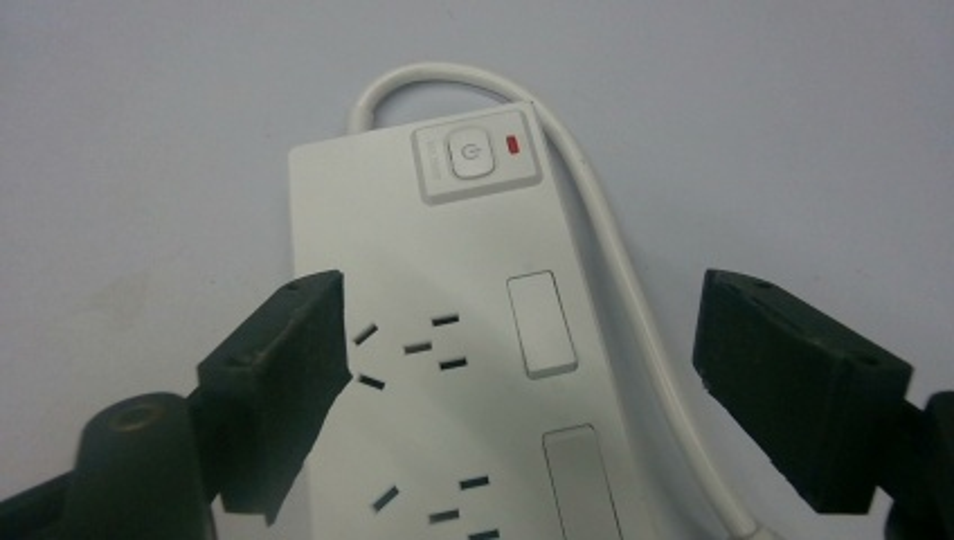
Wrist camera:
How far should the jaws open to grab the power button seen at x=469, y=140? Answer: 1.4 centimetres.
